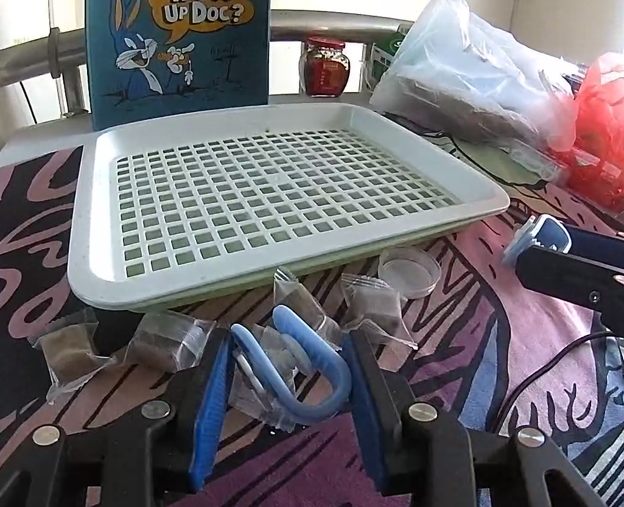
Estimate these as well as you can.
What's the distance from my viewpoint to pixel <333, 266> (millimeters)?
Pixel <333, 266> sits about 238 mm away.
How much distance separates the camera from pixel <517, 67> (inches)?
Around 17 in.
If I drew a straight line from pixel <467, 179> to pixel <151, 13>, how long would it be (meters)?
It comes to 0.43 m.
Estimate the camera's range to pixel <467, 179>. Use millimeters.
Roughly 308 mm.
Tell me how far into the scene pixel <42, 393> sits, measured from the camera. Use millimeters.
Approximately 140 mm.
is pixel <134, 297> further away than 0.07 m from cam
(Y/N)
Y
